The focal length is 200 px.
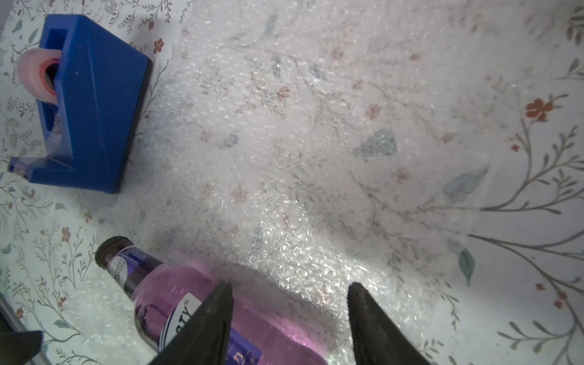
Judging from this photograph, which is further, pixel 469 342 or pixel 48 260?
pixel 48 260

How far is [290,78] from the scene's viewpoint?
0.600 feet

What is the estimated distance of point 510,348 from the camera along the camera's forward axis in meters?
0.123

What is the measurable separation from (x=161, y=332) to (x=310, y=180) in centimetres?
14.0

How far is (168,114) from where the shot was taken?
224mm

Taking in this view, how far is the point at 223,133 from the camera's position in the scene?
7.86 inches

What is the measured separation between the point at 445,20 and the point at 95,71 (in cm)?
30.1

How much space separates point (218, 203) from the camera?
7.65 inches

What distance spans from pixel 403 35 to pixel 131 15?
12.60 inches

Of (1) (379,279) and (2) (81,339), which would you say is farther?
(2) (81,339)

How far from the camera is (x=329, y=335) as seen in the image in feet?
0.504

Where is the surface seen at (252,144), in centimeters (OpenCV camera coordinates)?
(-3.4, -3.0, 18.9)

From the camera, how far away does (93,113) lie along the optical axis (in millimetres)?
198

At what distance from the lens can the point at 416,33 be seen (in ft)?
0.507

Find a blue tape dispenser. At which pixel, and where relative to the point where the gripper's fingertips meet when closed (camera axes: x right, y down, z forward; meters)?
(88, 104), offset (-0.192, -0.117, 0.099)

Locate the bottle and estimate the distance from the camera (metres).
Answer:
(171, 290), 0.144 metres

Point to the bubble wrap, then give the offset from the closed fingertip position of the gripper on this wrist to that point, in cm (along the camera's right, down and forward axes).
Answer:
(284, 142), offset (-0.5, -8.1, 8.4)

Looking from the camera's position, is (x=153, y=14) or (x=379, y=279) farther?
(x=153, y=14)

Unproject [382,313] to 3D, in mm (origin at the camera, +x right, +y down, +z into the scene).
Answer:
(33, 45, 73)

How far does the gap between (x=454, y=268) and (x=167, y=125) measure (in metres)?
0.281
